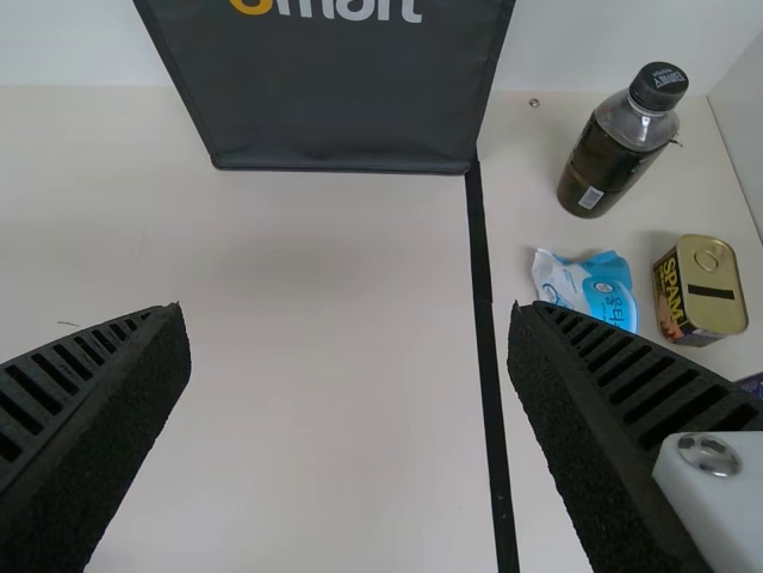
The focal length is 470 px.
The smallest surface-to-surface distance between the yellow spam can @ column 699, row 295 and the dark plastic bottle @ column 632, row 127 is 70 mm.
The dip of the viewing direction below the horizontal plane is 64 deg.
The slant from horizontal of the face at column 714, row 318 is 2 deg.
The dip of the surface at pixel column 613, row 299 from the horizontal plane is 15 deg.
